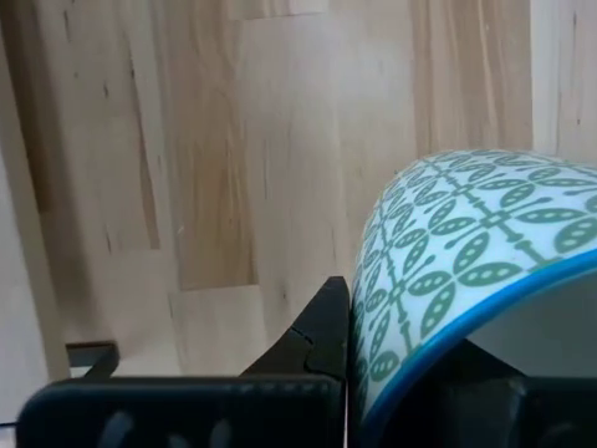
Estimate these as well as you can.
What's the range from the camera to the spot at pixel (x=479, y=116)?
The depth is 176 millimetres.
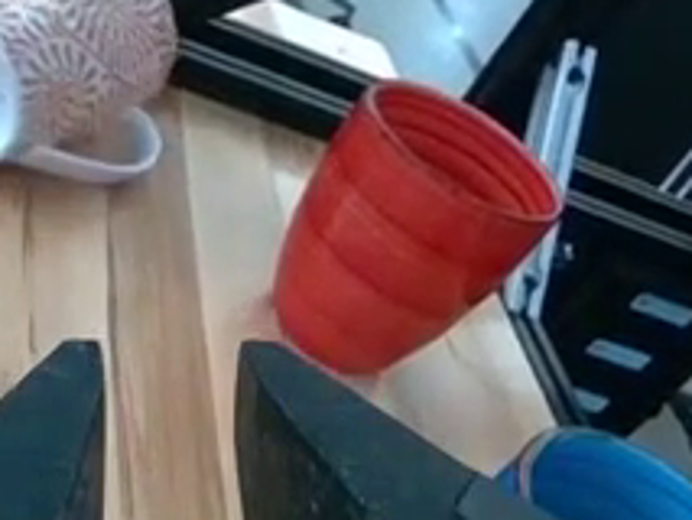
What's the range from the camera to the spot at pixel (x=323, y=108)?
The depth is 622 millimetres.
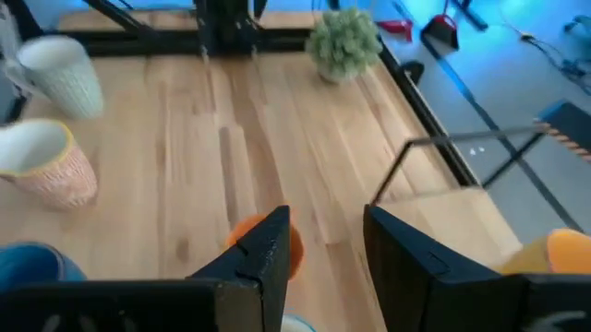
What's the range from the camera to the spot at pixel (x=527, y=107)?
The depth is 2137 millimetres.
